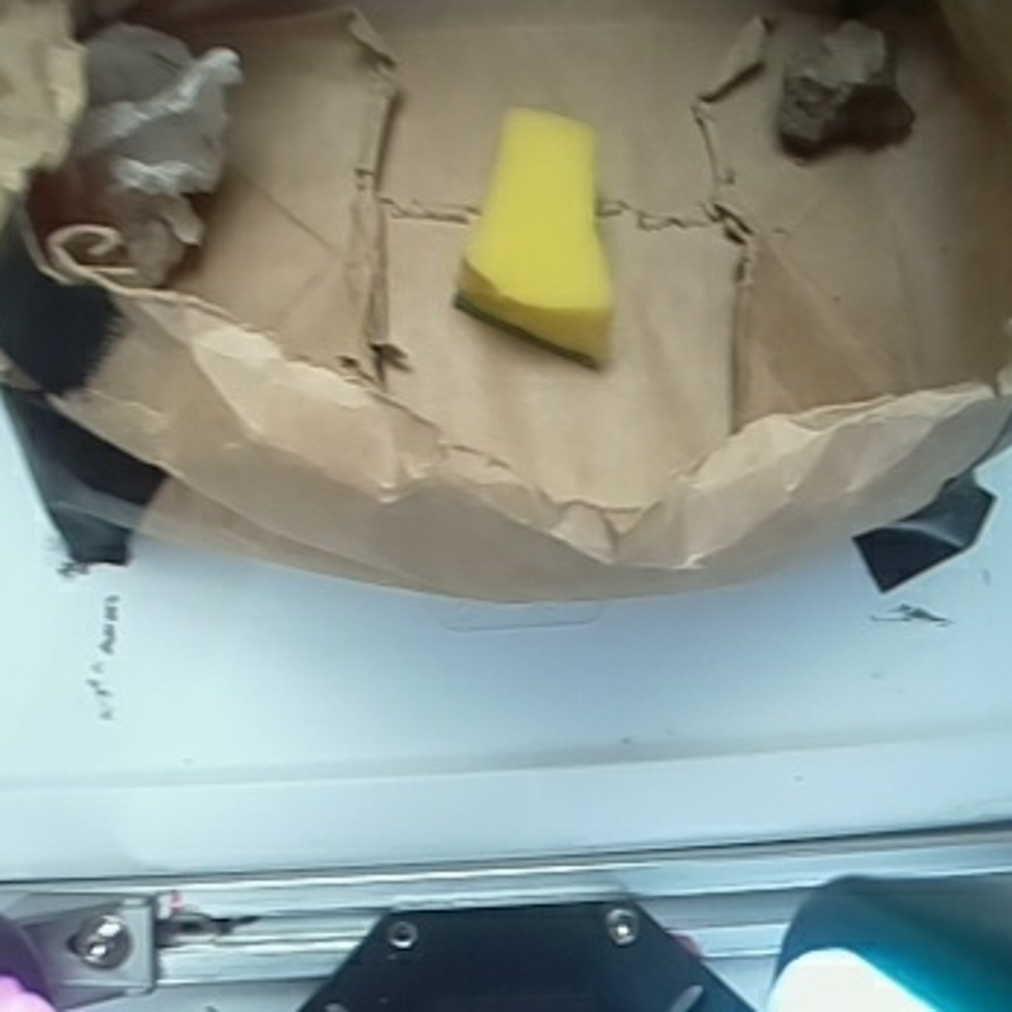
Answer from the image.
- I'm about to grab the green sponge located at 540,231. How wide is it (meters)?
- approx. 0.034 m
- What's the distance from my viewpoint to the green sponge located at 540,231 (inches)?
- approx. 10.1 in
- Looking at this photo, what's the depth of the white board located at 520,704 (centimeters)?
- approx. 27.7 cm
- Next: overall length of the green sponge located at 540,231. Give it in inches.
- approx. 2.4 in
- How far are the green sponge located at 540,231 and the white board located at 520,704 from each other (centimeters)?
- approx. 13.0 cm
